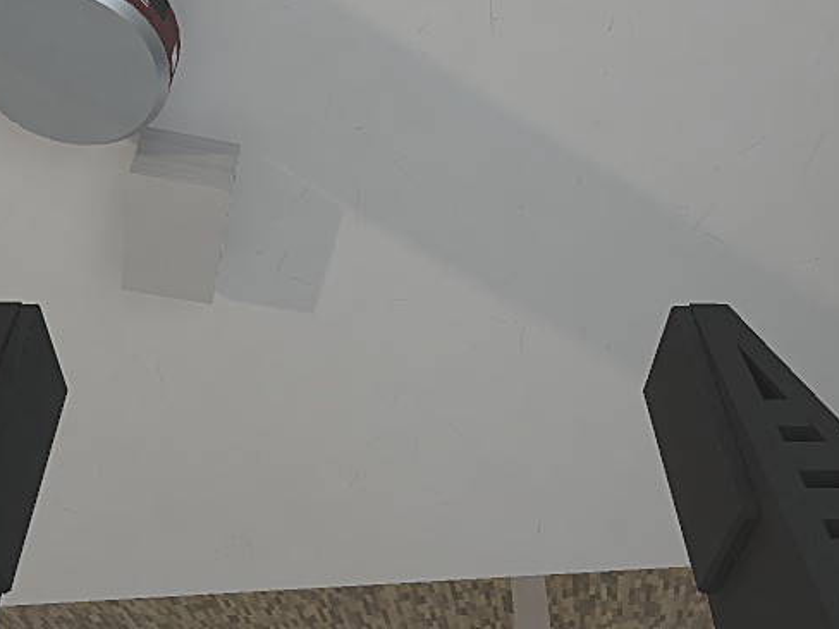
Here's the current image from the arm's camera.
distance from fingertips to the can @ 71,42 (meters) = 0.298
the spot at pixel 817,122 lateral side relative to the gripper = right
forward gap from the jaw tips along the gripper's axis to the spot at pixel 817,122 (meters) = 0.278
